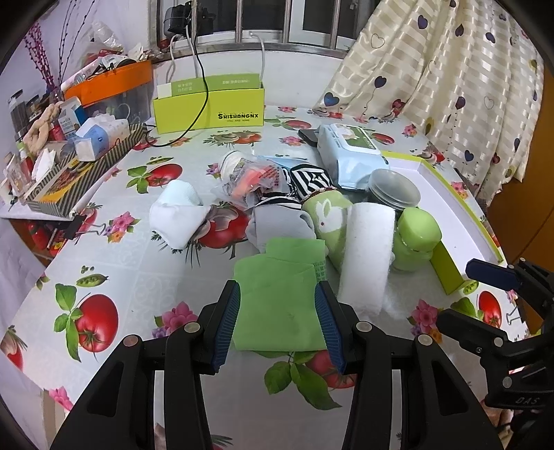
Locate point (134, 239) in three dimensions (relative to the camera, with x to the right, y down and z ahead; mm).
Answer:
(-174, 8, 222)

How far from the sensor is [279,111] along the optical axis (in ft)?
1.85

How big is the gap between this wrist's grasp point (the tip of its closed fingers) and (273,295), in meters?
0.05

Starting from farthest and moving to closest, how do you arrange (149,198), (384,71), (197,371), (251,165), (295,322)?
(384,71) → (149,198) → (251,165) → (295,322) → (197,371)

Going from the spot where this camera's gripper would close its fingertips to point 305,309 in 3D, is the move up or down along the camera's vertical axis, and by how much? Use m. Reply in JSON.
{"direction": "down", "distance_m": 0.031}

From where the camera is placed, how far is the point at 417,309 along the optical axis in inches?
7.12

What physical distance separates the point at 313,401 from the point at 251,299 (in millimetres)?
103

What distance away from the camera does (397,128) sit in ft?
1.72

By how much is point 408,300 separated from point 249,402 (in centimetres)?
18.5

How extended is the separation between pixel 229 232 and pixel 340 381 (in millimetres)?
190

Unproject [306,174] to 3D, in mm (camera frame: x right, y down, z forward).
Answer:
(38, -70, 247)

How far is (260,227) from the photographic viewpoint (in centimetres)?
20.3

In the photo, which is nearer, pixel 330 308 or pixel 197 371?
pixel 197 371

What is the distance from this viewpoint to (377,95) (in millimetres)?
500

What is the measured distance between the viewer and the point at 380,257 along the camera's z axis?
0.540ft

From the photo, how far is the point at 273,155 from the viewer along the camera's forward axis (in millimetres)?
362

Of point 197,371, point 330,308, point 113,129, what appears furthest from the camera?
point 113,129

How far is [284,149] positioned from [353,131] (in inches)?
5.28

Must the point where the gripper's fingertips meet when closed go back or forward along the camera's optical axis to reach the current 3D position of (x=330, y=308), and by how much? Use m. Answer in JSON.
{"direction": "back", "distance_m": 0.039}

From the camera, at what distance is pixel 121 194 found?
27.7 centimetres

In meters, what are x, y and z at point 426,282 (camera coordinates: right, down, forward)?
(0.180, 0.060, 0.203)

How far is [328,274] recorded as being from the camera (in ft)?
0.68

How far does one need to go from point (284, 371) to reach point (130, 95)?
71.8 centimetres

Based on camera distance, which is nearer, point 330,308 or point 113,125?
point 330,308

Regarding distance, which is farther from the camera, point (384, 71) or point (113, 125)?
point (384, 71)

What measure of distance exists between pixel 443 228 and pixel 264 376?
328mm

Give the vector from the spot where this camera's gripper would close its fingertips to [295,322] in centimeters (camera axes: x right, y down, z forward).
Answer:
(1.7, 4.1, 3.6)
